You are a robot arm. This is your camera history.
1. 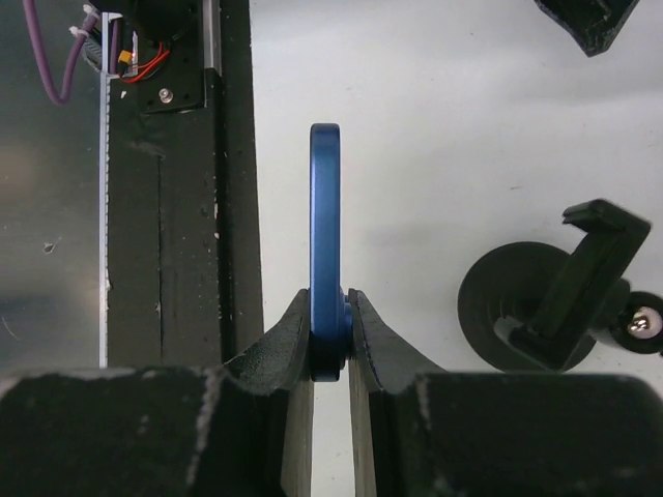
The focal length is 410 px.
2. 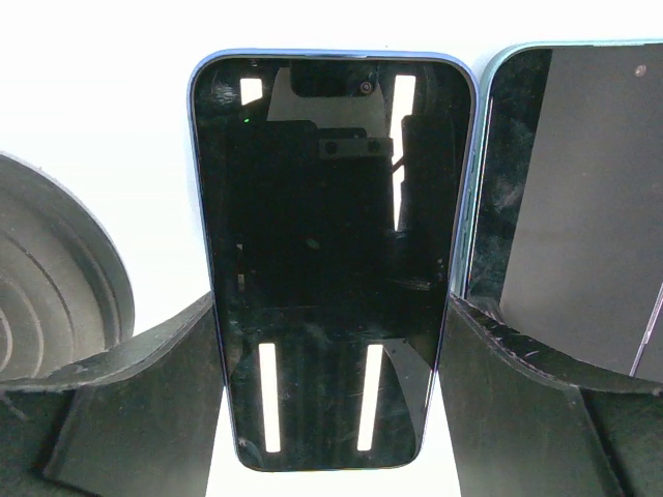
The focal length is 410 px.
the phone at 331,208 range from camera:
4.6 inches
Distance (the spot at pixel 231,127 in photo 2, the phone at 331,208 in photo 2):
1.4 inches
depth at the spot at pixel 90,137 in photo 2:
5.1 inches
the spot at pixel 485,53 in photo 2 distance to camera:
4.8 inches
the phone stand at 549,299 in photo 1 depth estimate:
7.0 inches
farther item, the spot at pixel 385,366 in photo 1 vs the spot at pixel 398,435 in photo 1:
the spot at pixel 385,366 in photo 1
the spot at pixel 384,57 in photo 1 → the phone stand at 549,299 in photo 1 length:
11.7 inches
